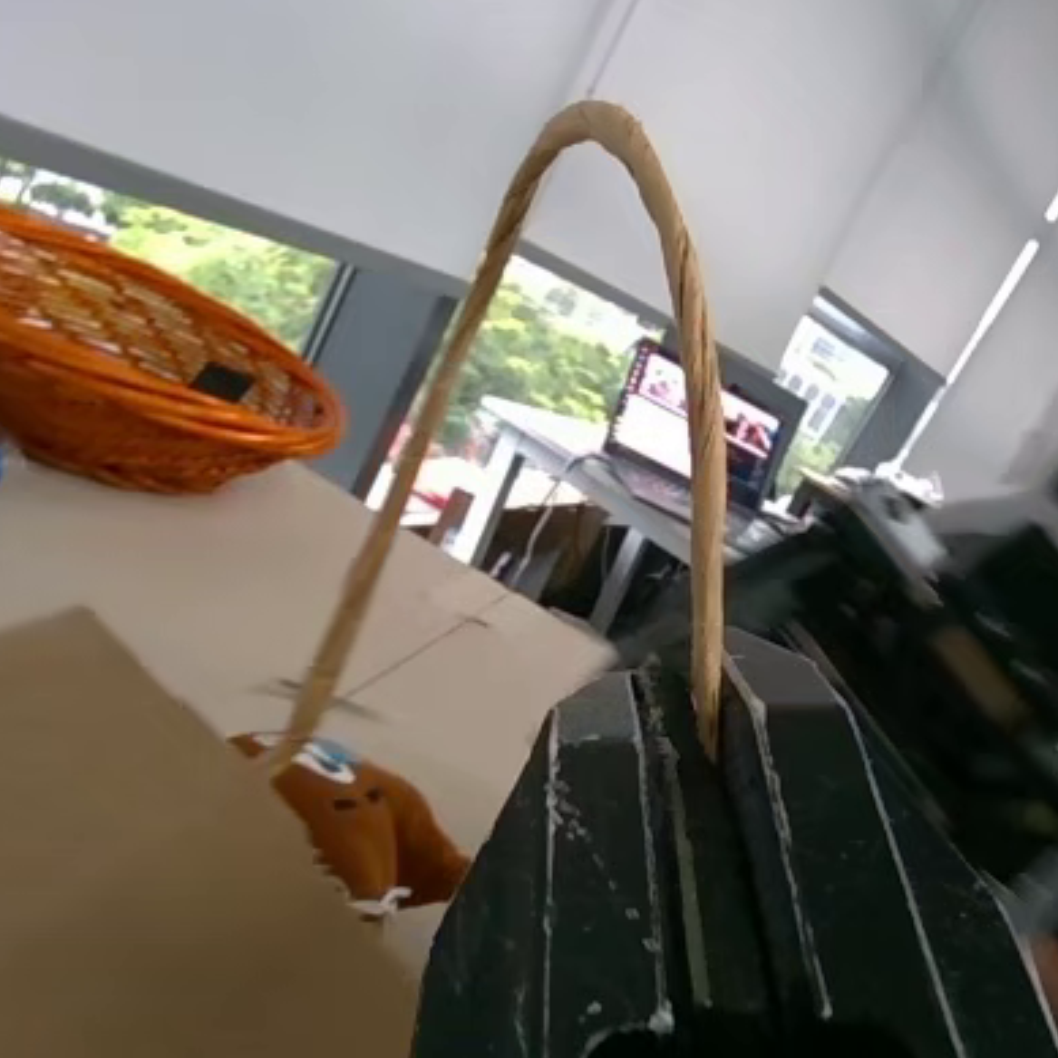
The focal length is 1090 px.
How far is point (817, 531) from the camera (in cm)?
17.9
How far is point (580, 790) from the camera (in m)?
0.068
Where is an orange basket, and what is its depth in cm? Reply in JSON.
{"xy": [88, 379], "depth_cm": 47.9}
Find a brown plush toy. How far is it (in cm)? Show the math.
Pixel: (376, 839)
Endpoints: (310, 742), (426, 903)
Size in the image = √((426 − 310)² + (903 − 742)²) = 198 px
True size ≈ 6.2 cm
Depth = focal length × true size ÷ size in the image = 1090 × 6.2 ÷ 198 = 34.1 cm
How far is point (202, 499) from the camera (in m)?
0.597
